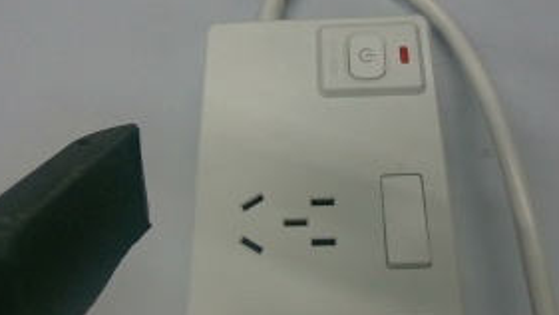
Q1. What's the distance from my viewpoint to the switch at x=402, y=198?
Options: 5.5 in | 11.0 in | 2.8 in | 21.9 in
A1. 5.5 in

Q2. How far apart, point to point, are the power strip at x=325, y=270 and the switch at x=402, y=198?
Options: 2.1 in | 1.3 in
A2. 1.3 in

Q3. If I'm looking through this camera, how far away is the power strip at x=325, y=270?
Options: 5.3 in | 3.5 in
A3. 5.3 in

